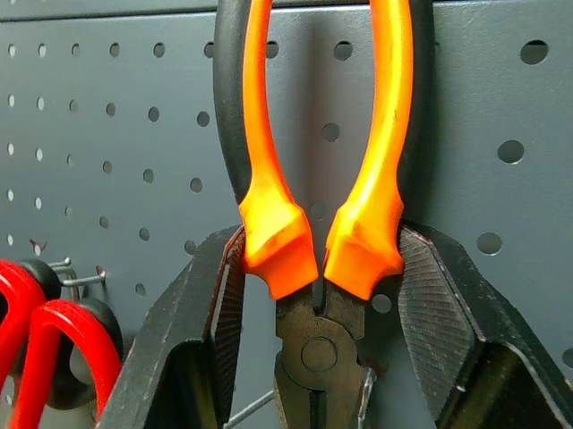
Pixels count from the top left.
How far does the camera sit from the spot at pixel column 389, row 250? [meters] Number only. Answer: 0.085
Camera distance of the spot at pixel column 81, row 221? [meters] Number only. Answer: 0.163
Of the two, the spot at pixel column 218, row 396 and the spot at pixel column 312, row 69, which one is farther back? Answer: spot at pixel column 312, row 69
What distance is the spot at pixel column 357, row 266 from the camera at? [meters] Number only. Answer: 0.085
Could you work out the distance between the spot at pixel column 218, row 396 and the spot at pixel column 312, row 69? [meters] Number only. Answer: 0.096
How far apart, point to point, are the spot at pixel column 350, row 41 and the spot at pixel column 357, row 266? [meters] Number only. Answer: 0.069
